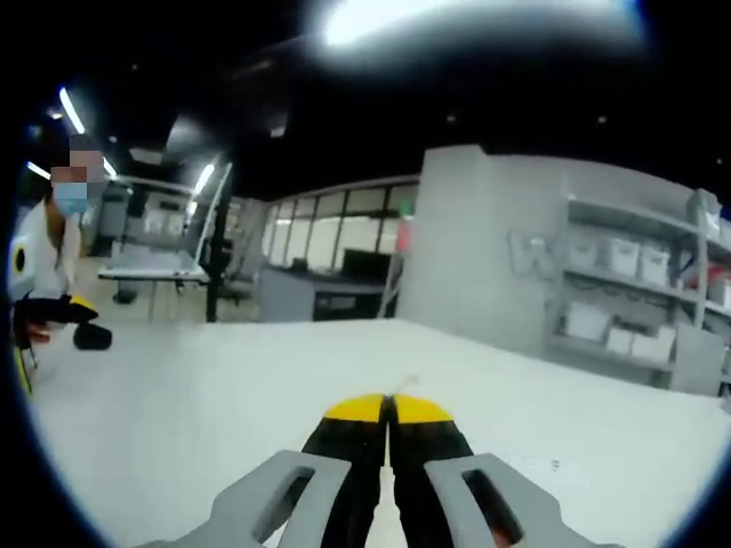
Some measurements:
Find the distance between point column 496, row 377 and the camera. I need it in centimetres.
53.4 cm, roughly.
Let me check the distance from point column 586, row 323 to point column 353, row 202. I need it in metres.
~3.983 m
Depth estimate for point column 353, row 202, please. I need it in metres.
It's roughly 4.242 m from the lens.
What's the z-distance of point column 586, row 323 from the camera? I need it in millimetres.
Estimated at 1411 mm.
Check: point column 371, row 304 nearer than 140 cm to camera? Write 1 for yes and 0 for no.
0
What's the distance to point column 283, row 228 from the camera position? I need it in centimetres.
529.9 cm, roughly.
